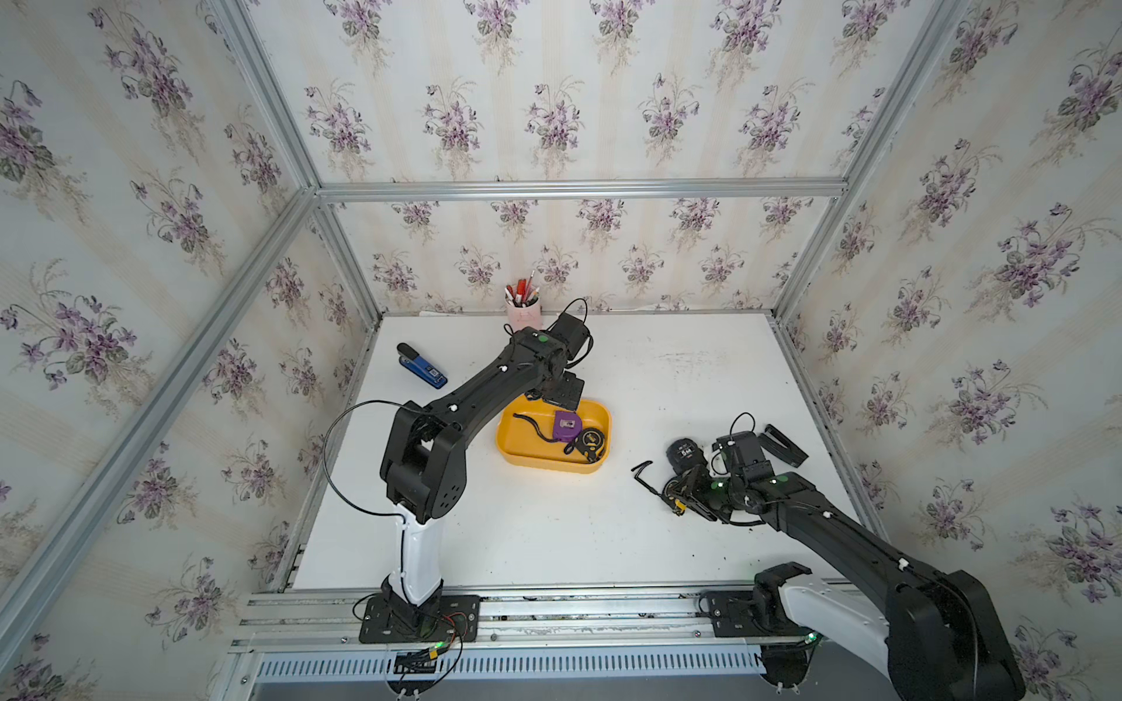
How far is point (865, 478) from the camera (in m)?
0.95
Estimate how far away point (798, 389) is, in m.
1.08
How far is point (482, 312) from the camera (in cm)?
125.1
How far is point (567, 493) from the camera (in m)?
0.92
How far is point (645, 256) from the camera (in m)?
1.14
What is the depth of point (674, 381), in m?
1.08
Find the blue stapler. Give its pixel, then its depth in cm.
(412, 361), 108.2 cm
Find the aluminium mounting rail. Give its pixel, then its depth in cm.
(653, 634), 73.8 cm
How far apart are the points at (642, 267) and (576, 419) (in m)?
0.47
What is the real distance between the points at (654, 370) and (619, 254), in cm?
32.0
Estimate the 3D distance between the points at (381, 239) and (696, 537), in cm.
99.5
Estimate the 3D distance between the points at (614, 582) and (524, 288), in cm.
72.3
